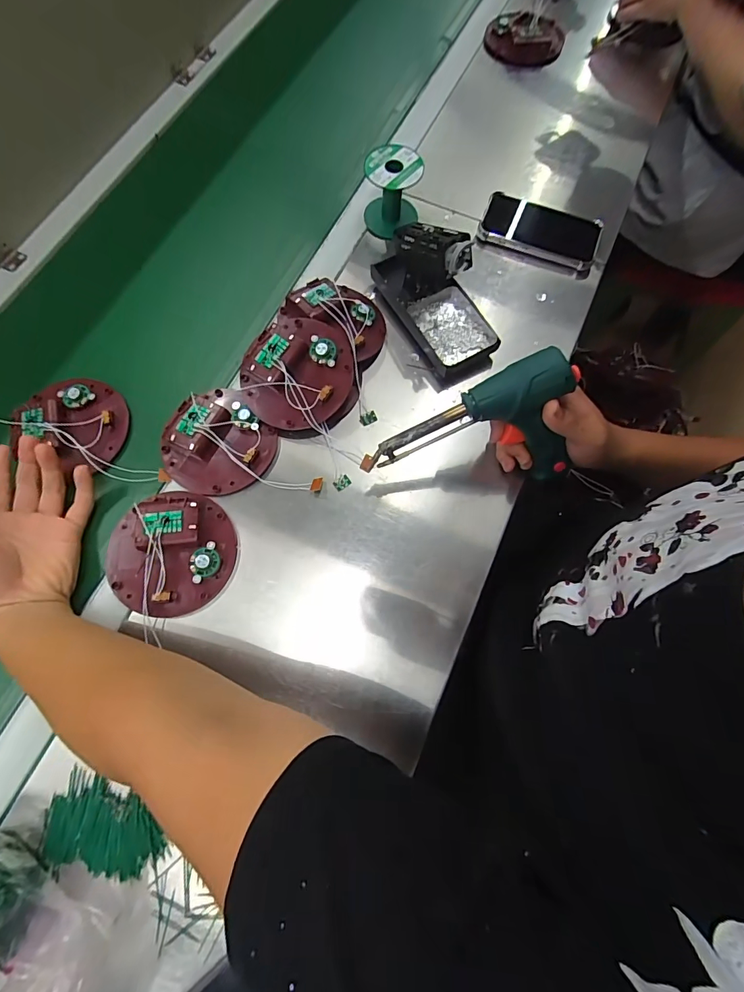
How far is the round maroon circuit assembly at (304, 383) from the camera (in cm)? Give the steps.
Edge pixels: (296, 317), (296, 436)
True size ≈ 12.7 cm
Apparent size = 436 - 317 = 119 px
Focal length ≈ 420 px
Depth = focal length × true size / apparent size = 420 × 12.7 / 119 = 44.8 cm
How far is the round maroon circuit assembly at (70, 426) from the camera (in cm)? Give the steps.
Edge pixels: (10, 426), (130, 426)
True size ≈ 12.8 cm
Apparent size = 130 - 10 = 120 px
Depth = focal length × true size / apparent size = 420 × 12.8 / 120 = 44.8 cm
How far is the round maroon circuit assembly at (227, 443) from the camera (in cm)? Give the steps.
Edge pixels: (160, 443), (280, 443)
True size ≈ 12.5 cm
Apparent size = 280 - 160 = 120 px
Depth = focal length × true size / apparent size = 420 × 12.5 / 120 = 43.8 cm
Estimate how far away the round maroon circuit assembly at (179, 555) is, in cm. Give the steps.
Edge pixels: (105, 557), (238, 556)
True size ≈ 12.9 cm
Apparent size = √((238 - 105)² + (557 - 556)²) = 133 px
Depth = focal length × true size / apparent size = 420 × 12.9 / 133 = 40.7 cm
